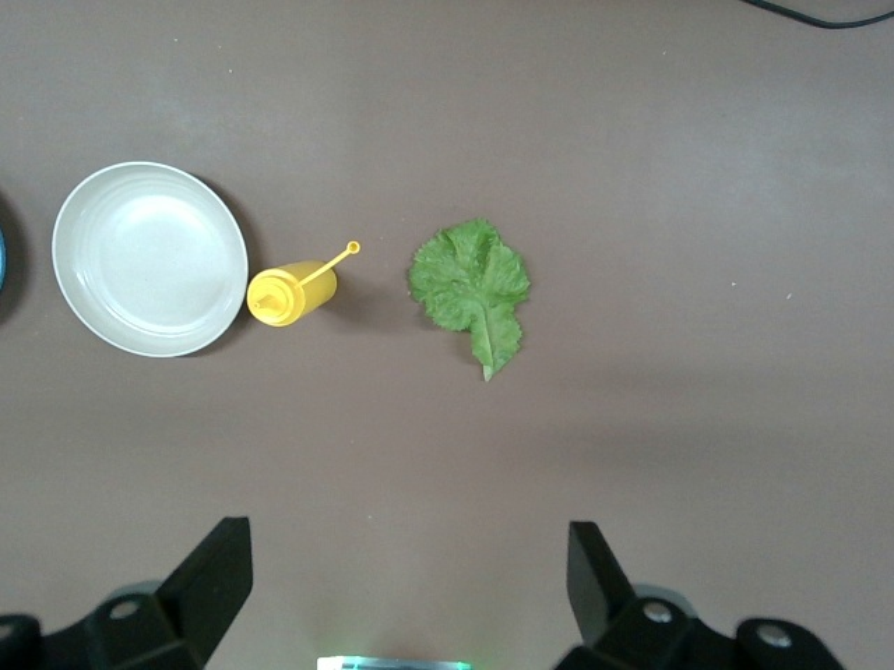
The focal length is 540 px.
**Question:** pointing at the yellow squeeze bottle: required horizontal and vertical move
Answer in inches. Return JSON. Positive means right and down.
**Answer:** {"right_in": -4.6, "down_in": -2.5}

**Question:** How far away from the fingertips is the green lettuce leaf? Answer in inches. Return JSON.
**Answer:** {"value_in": 16.6}

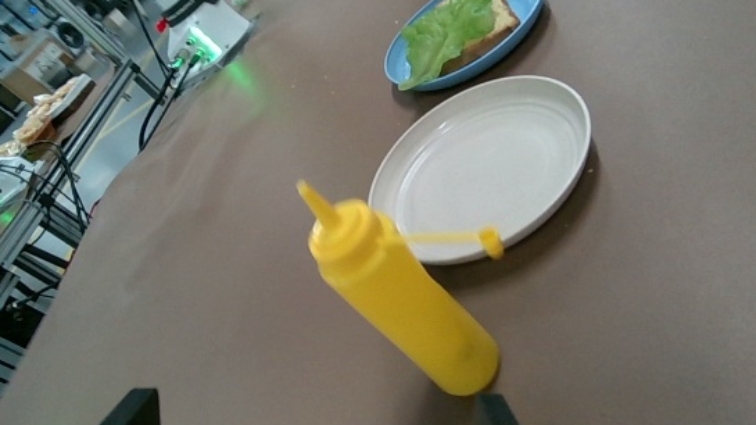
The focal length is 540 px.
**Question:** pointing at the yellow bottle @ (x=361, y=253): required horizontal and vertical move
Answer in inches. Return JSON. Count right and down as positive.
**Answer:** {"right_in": 0.5, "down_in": -1.1}

